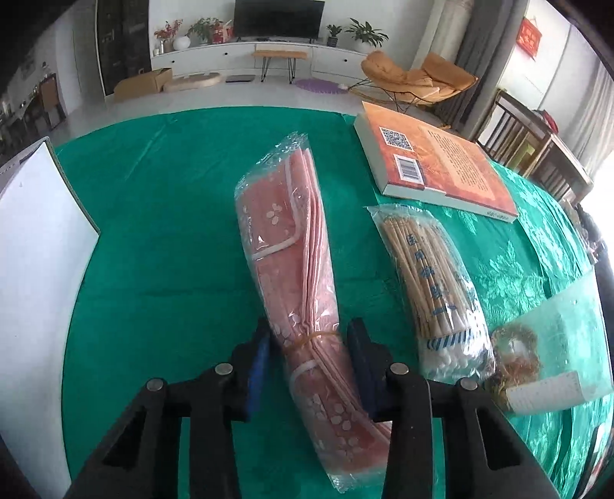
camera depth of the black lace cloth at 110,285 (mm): Not in view.
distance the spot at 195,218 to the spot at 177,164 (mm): 75
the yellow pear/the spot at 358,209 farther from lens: Not found.
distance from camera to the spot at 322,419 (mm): 84
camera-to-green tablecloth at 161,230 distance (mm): 140
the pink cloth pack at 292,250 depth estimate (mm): 111
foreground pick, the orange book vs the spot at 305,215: spot at 305,215
